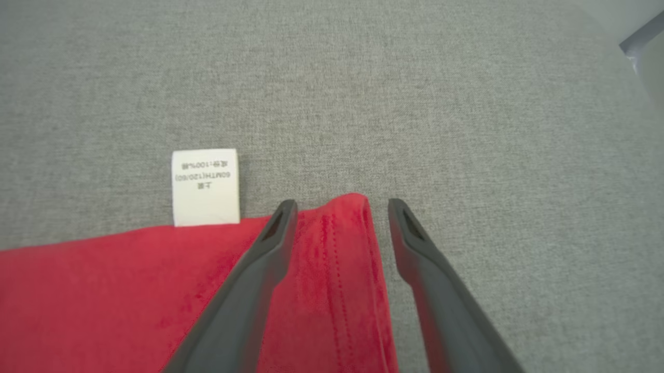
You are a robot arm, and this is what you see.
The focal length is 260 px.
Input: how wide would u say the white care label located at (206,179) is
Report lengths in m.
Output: 0.027 m wide.
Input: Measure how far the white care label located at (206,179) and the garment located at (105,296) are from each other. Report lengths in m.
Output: The distance is about 0.061 m.
